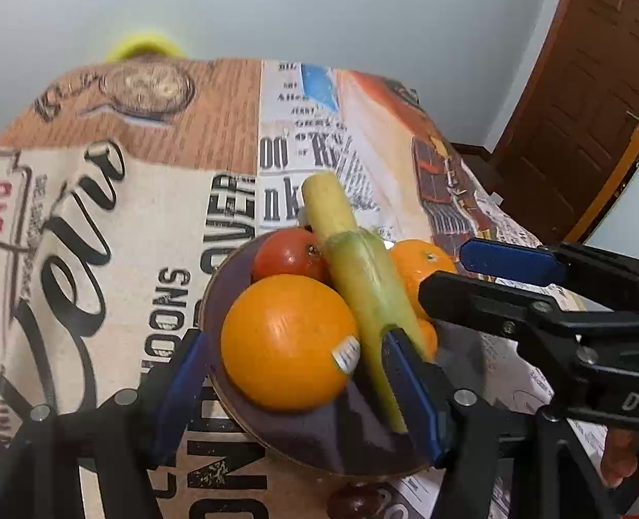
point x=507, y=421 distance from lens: 2.6 in.
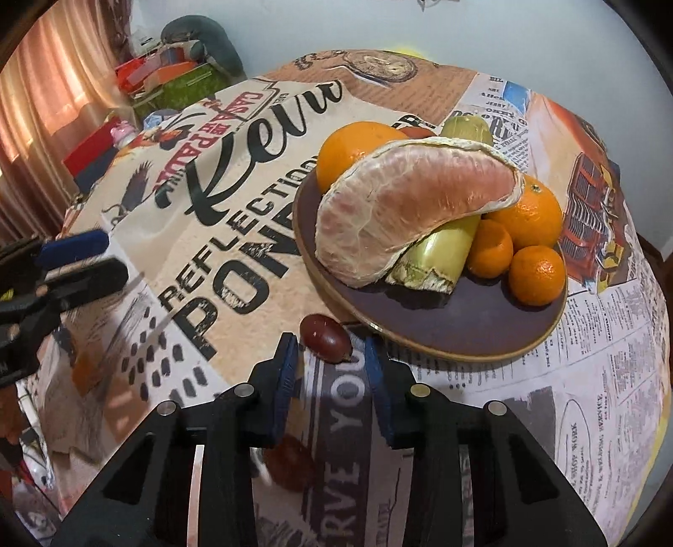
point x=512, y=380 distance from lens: 4.2 in.
